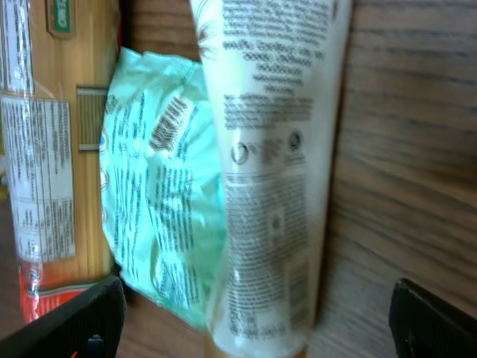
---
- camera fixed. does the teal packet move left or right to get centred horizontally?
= right
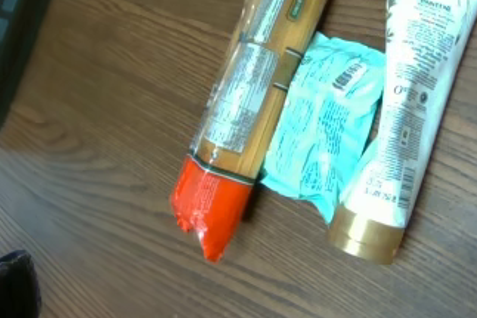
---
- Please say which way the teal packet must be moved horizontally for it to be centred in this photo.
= left
